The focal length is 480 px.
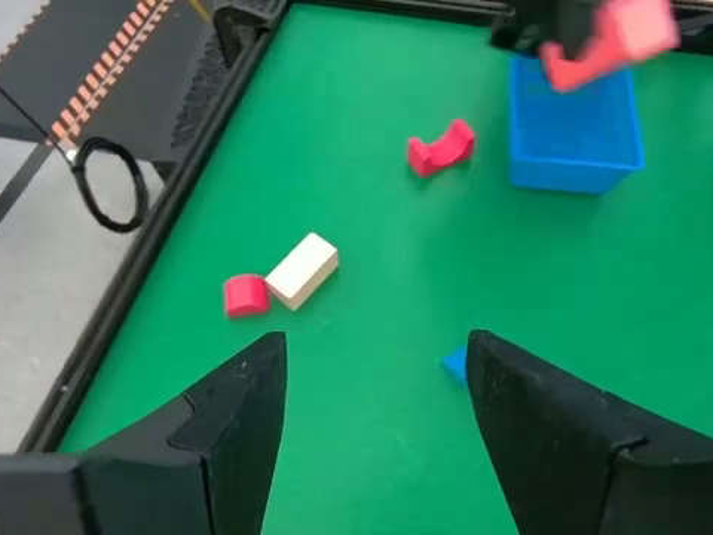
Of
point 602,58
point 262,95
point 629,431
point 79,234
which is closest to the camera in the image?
point 629,431

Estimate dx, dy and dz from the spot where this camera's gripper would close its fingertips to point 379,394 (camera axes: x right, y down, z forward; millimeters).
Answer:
(12, 82, 277)

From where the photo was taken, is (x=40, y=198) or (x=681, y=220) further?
(x=40, y=198)

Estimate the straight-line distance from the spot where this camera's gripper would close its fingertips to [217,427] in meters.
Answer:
0.053

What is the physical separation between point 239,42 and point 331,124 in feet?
0.620

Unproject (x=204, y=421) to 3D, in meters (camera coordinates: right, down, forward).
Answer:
(-0.021, 0.021, 0.064)

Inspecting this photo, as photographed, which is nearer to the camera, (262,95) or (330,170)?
(330,170)

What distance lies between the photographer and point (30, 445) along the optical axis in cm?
35.9

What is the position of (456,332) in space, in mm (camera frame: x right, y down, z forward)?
(84, 55, 409)

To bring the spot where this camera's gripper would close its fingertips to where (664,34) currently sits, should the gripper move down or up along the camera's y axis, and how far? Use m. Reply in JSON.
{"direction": "up", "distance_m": 0.146}

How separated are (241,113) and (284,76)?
7.3 cm

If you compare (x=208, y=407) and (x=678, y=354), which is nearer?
(x=208, y=407)

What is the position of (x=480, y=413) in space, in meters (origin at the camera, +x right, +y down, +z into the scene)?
(0.027, 0.033, 0.107)

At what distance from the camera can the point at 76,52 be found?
73.45 inches

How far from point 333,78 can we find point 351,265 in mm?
249

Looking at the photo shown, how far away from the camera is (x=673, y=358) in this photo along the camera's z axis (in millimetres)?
391

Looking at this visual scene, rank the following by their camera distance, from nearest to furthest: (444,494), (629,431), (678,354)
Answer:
1. (629,431)
2. (444,494)
3. (678,354)

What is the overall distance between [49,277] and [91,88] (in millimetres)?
792

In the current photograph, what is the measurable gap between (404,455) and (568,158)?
1.088 ft

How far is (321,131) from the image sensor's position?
522mm

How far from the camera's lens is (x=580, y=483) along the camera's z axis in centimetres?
7.0

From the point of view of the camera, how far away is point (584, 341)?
40.1 cm

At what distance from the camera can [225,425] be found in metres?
0.063

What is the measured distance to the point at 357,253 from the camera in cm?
44.9

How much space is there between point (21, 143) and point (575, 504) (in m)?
2.065

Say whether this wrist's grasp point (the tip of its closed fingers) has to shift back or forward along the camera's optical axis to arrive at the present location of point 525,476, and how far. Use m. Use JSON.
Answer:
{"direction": "back", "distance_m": 0.023}

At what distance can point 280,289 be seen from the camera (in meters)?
0.401
